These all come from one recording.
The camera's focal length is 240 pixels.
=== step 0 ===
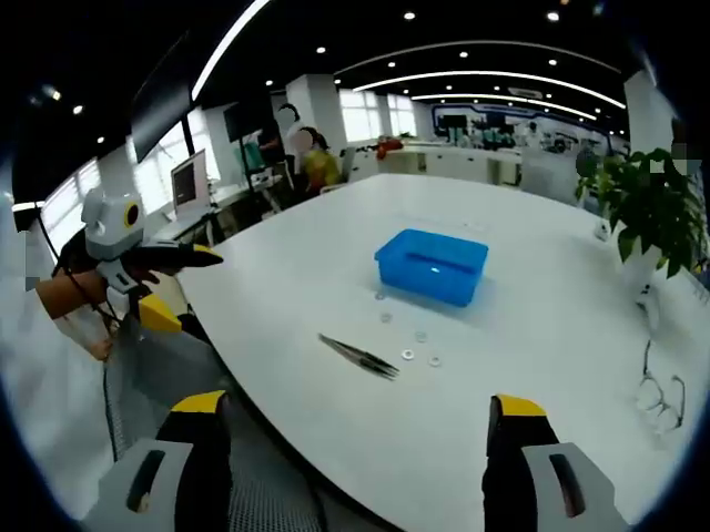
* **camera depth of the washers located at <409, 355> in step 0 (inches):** 11
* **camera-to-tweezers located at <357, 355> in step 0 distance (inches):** 11
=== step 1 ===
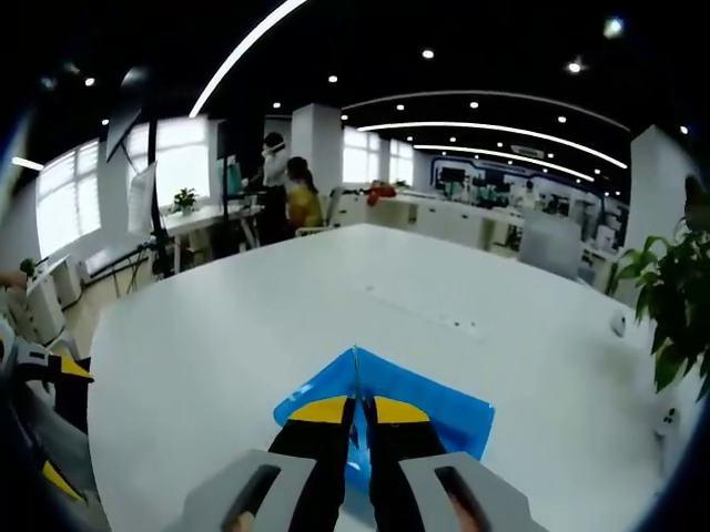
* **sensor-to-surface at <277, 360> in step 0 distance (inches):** 12
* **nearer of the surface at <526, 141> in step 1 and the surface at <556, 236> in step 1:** surface at <556, 236> in step 1
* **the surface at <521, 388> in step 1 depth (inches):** 10
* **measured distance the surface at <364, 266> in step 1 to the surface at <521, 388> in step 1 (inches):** 19
